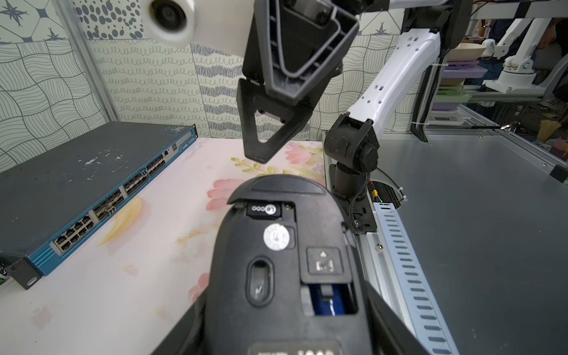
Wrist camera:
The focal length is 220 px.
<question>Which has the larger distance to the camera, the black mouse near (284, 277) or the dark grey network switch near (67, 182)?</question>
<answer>the dark grey network switch</answer>
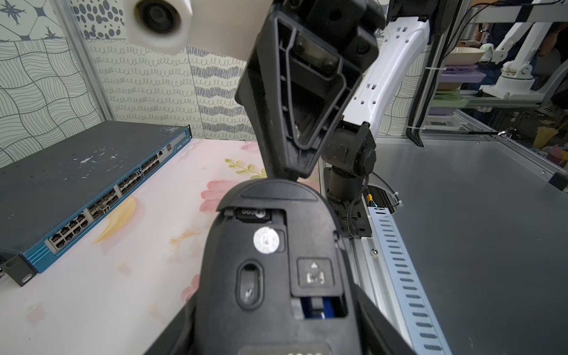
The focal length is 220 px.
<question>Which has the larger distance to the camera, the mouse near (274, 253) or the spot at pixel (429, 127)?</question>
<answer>the spot at pixel (429, 127)</answer>
